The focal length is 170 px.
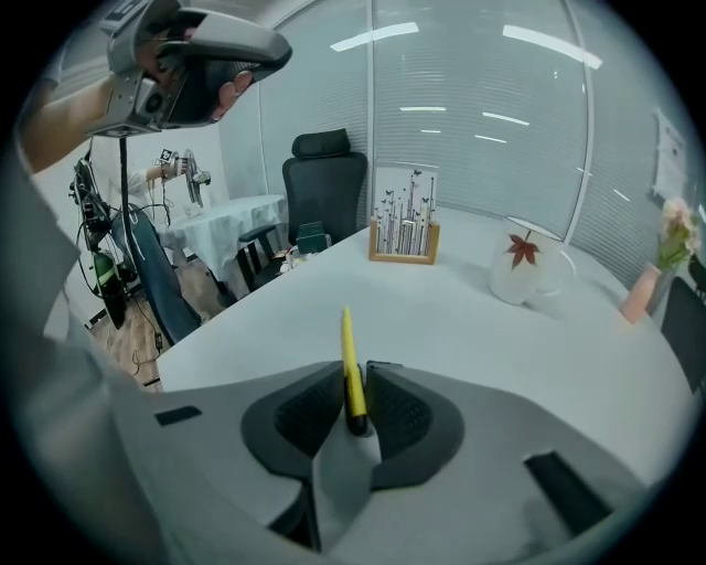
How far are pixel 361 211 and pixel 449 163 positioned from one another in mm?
572

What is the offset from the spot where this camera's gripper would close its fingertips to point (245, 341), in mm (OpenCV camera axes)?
(-93, 5, 27)

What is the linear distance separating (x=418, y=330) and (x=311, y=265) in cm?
17.3

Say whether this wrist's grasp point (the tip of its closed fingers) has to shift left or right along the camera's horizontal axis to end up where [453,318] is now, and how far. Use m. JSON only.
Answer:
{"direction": "right", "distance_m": 0.111}

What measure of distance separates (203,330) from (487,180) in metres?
1.041

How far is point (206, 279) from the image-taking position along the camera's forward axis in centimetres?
160.6

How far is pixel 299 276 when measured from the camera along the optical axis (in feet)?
0.726

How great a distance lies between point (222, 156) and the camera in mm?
1616

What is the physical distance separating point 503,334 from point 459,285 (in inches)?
3.42

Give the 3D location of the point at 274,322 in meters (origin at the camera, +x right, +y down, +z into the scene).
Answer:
(-0.079, 0.044, 0.154)

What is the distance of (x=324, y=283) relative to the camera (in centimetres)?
20.9

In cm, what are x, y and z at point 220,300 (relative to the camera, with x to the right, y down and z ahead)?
(-124.0, 20.2, 130.2)

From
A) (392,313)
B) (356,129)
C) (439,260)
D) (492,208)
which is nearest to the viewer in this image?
(392,313)

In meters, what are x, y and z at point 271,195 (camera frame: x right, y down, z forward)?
(-0.704, -0.719, 1.270)

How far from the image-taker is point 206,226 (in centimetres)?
67.6

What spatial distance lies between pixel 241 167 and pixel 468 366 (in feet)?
7.868

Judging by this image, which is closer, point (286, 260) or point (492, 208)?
point (492, 208)

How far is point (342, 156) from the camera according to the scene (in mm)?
833

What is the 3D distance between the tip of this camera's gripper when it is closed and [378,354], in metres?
0.035

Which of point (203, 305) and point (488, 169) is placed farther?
point (203, 305)

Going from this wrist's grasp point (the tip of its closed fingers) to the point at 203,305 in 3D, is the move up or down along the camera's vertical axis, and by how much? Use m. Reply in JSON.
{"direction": "down", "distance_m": 0.196}

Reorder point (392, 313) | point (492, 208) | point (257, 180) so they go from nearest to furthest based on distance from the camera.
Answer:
point (392, 313)
point (492, 208)
point (257, 180)

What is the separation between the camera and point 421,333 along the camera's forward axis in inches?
5.60

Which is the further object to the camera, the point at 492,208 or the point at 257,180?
the point at 257,180

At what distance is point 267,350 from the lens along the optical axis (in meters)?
0.128

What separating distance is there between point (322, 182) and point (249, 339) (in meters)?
0.995

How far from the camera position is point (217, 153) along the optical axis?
5.167ft
